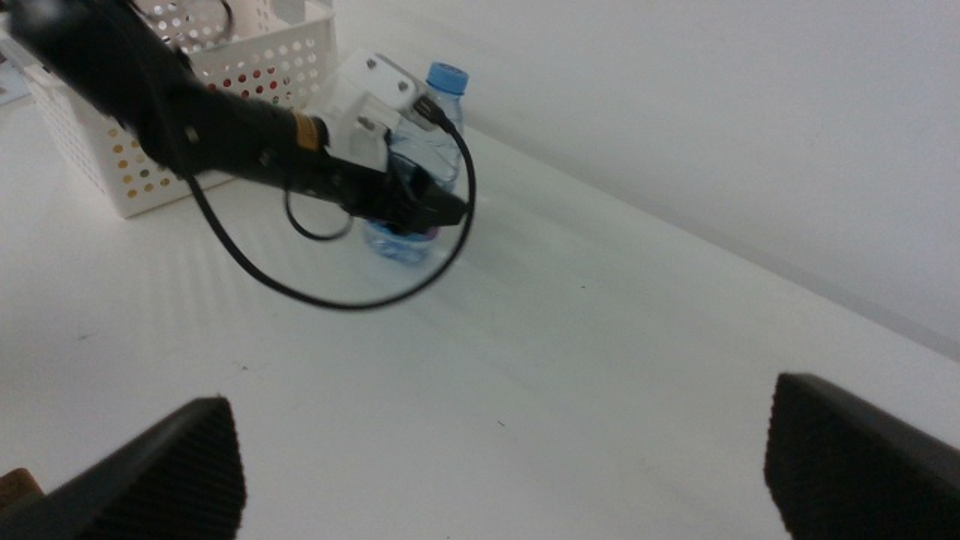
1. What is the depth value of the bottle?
51.0 cm
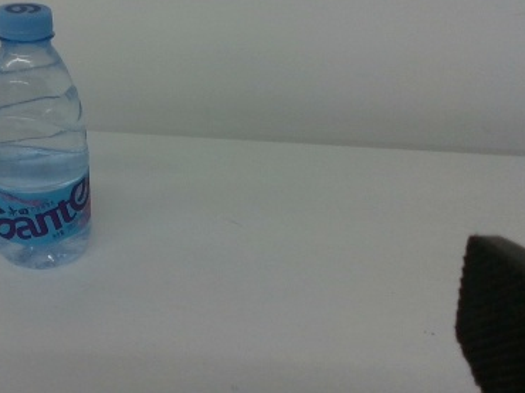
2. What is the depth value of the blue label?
40.7 cm
